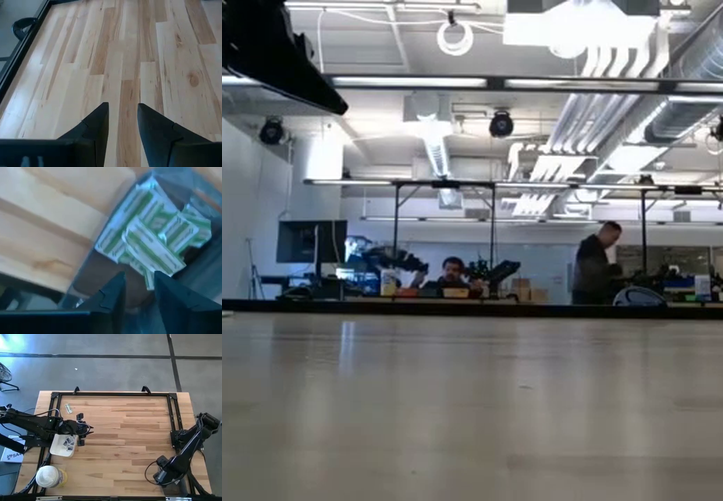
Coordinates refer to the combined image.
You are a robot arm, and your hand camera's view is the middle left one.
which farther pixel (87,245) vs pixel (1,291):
pixel (1,291)
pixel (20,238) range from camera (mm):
188
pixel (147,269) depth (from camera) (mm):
194
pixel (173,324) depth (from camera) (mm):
70
